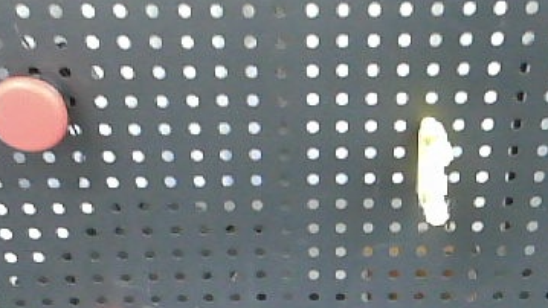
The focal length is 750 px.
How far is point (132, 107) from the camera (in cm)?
39.4
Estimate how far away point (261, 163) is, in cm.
41.5
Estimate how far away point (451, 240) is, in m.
0.435
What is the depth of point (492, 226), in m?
0.432
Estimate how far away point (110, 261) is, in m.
0.437
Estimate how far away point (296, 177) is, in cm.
41.9
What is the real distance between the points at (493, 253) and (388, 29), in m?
0.147
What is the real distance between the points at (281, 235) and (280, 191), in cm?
2.8
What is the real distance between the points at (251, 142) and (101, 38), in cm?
9.3
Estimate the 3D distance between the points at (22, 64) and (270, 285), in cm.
18.4
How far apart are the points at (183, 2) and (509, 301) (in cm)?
25.5
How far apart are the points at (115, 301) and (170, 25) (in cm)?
17.3
